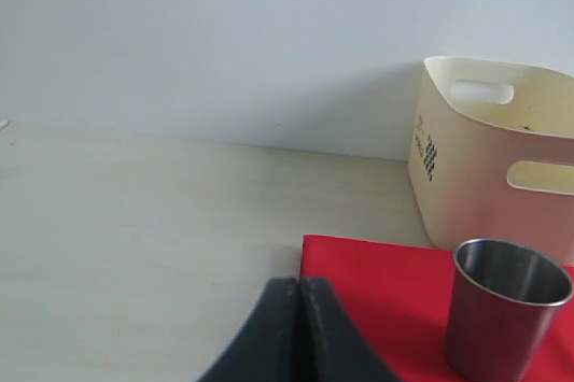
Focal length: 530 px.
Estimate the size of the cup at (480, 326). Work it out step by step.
Real size ~ 9.9 cm
Endpoints: (455, 369), (529, 248)
Size in the image = sqrt((529 - 455)**2 + (369 - 248)**2) = 142 px
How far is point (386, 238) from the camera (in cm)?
53.2
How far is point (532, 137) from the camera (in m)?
0.430
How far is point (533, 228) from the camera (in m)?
0.478
